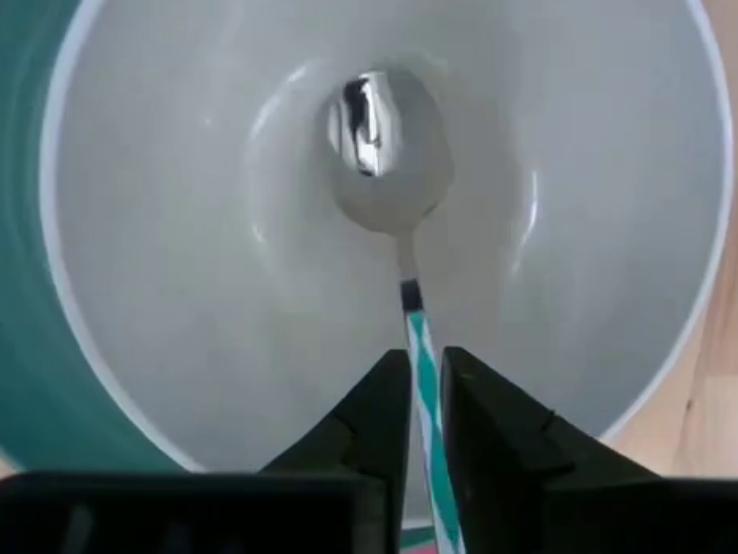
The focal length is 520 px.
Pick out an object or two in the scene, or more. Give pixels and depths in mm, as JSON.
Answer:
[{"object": "white bowl", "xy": [183, 311], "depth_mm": 123}, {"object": "spoon", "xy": [375, 151], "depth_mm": 160}]

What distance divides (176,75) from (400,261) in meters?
0.089

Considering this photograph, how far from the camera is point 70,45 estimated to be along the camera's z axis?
0.090 meters

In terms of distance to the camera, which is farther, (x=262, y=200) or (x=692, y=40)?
(x=262, y=200)

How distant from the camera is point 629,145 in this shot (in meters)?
0.140

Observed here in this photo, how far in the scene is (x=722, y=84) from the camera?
0.374 ft

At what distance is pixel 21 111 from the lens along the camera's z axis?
0.149m

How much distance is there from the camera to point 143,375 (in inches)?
4.26

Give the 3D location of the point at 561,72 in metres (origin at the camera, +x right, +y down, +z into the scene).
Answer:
(0.056, -0.059, 0.148)

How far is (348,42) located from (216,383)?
99mm

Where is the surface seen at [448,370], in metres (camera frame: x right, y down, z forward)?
(0.014, 0.017, 0.093)

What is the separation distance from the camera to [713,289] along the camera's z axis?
8.77 inches

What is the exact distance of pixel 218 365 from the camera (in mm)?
128

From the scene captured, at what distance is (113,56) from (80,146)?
0.018m

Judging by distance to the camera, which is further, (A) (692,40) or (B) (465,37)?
(B) (465,37)

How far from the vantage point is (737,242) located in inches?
8.65

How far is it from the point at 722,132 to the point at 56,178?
141mm

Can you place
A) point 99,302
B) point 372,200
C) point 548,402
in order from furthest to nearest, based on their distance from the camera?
point 372,200 → point 548,402 → point 99,302
